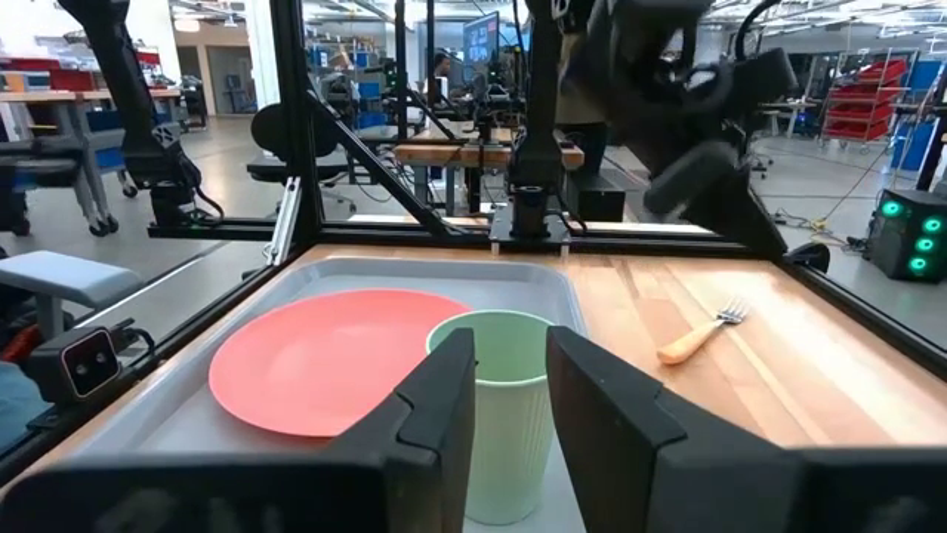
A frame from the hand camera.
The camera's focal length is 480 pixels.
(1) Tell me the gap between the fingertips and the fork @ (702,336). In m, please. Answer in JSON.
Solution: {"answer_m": 0.446}
